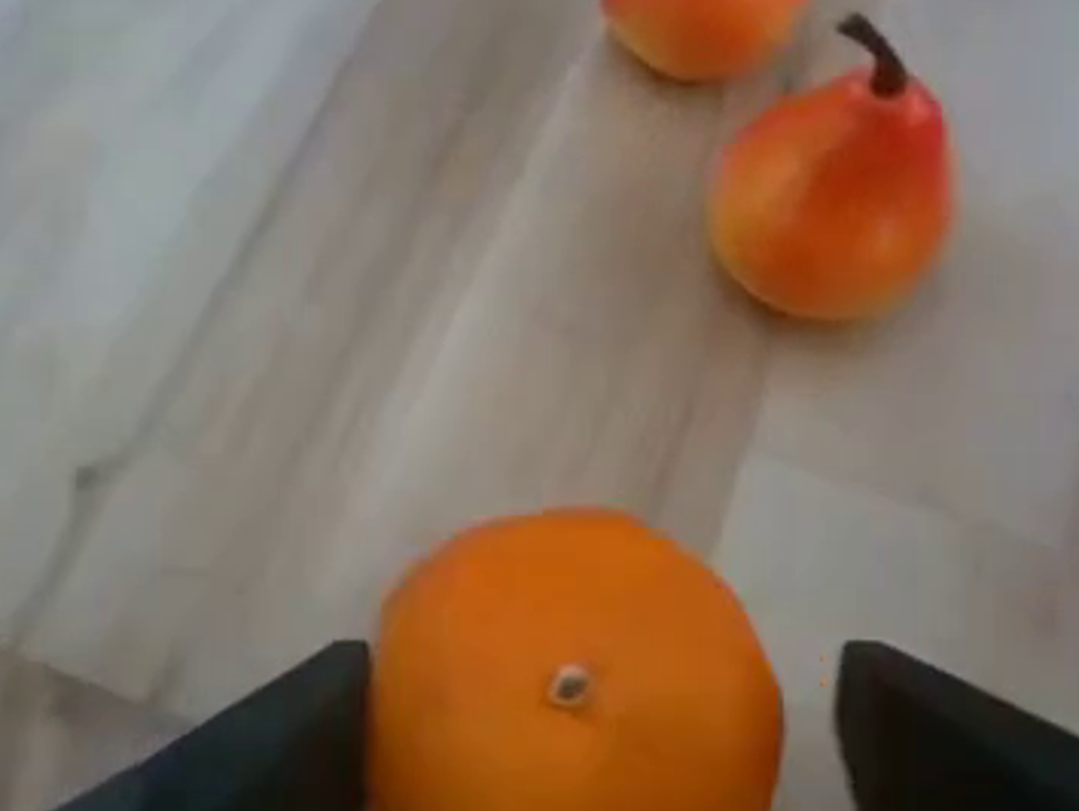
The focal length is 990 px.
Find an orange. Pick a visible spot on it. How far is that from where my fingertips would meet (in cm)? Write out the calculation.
Where the fingertips would meet: at (625, 686), depth ≈ 11.0 cm
Orange: at (577, 711), depth ≈ 8.9 cm
Ahead = object depth - fingertip depth = 8.9 - 11.0 = -2.1 cm
Right of the fingertips ≈ -0.6 cm
Down from the fingertips ≈ -0.1 cm
Total distance = √(ahead² + right² + down²) = √((-2.1)² + (-0.6)² + (-0.1)²) = 2.2 cm
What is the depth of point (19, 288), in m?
0.14
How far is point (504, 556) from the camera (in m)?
0.10
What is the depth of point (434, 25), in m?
0.16
